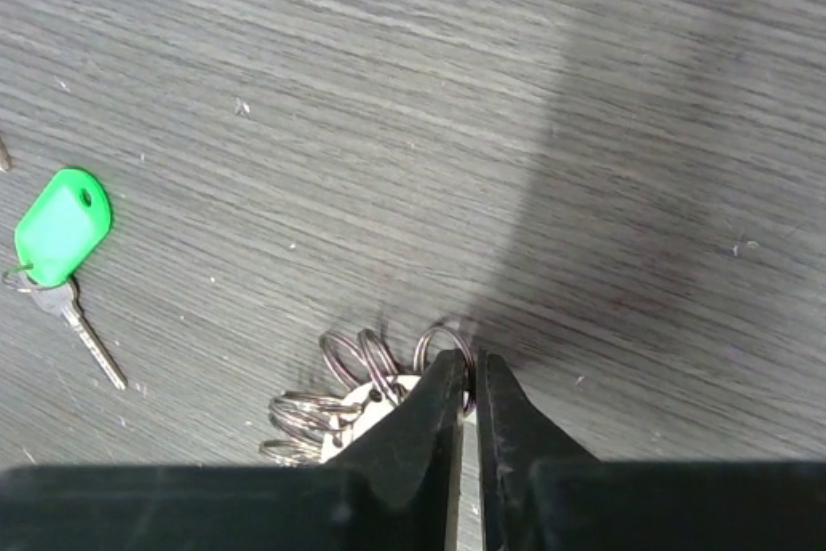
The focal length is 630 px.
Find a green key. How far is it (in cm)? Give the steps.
Location: (66, 221)
Edge pixels: (34, 203), (88, 251)
Apparent size = sqrt((88 - 34)^2 + (251 - 203)^2) = 72 px
Actual size ≈ 2.3 cm
Distance = focal length * actual size / apparent size = 630 * 2.3 / 72 = 20.1 cm
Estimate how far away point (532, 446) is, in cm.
8.7
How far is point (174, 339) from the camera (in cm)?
19.3
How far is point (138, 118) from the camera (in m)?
0.164
